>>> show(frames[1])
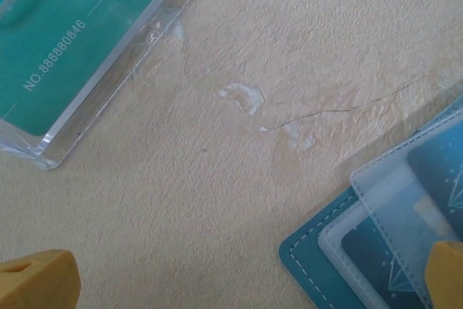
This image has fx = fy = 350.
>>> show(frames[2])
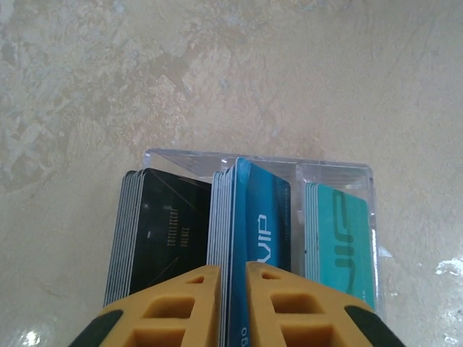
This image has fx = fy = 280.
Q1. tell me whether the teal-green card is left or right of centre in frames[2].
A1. right

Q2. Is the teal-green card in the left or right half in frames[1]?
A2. left

